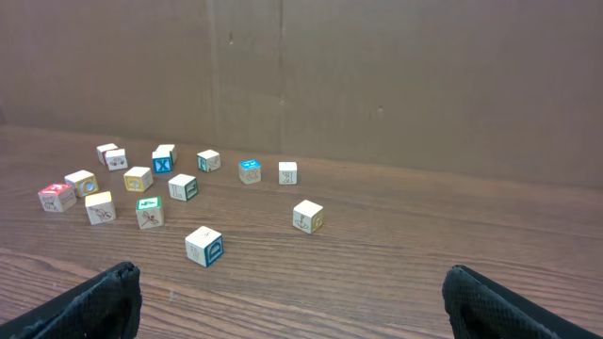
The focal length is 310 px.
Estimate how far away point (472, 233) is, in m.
0.421
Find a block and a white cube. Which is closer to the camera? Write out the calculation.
Block: pixel (203, 240), depth ≈ 34.6 cm
White cube: pixel (306, 211), depth ≈ 40.6 cm
Depths: 34.6 < 40.6
Closer to the camera: block
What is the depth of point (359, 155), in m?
0.624
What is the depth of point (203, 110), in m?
0.657
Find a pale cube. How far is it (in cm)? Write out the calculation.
Pixel: (183, 183)
Opposite edges: (169, 187), (197, 187)
Apparent span = 197 - 169 = 28 px
Real span ≈ 4.2 cm
Depth = focal length × real span / apparent span = 310 × 4.2 / 28 = 46.5 cm
